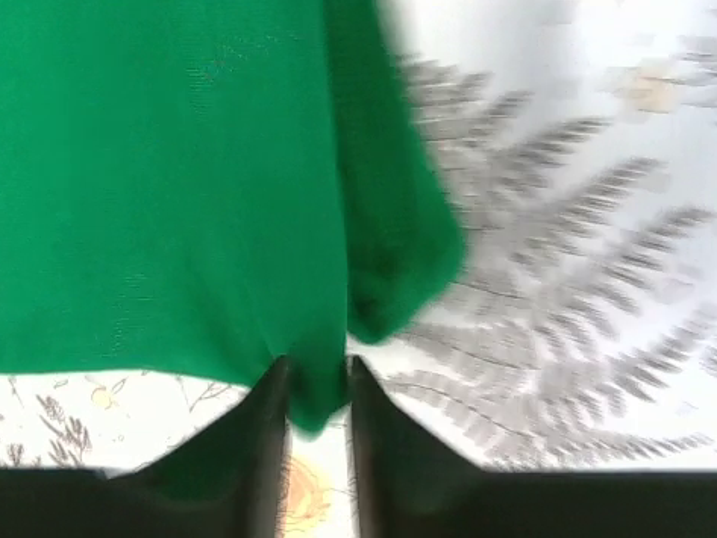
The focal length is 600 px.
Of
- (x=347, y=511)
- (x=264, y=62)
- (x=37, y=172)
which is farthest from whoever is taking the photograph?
(x=347, y=511)

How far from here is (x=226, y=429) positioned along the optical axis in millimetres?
94

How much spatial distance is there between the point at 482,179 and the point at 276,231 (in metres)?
0.060

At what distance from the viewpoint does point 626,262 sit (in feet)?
0.561

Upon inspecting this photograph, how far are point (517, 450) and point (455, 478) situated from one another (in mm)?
136

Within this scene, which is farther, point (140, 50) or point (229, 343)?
point (229, 343)

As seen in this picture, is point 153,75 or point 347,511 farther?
point 347,511

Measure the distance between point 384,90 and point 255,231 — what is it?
0.169 feet

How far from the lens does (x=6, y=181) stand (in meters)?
0.176

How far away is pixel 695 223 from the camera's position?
0.538 ft

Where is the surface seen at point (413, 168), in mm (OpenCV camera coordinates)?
(15, -28, 168)

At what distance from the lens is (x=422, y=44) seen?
0.161m

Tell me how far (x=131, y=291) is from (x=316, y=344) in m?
0.063

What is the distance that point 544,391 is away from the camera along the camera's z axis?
0.624ft

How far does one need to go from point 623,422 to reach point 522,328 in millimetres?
45

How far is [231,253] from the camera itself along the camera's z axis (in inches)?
6.68

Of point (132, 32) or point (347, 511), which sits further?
point (347, 511)

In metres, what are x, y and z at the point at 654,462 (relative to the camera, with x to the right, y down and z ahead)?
(0.094, 0.062, 0.192)

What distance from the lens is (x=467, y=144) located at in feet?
0.551

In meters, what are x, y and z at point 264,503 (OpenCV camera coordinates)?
(-0.012, 0.031, 0.077)

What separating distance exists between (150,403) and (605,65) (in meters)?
0.190

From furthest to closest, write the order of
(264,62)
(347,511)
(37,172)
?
(347,511) → (37,172) → (264,62)

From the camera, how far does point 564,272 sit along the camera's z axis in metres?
0.175
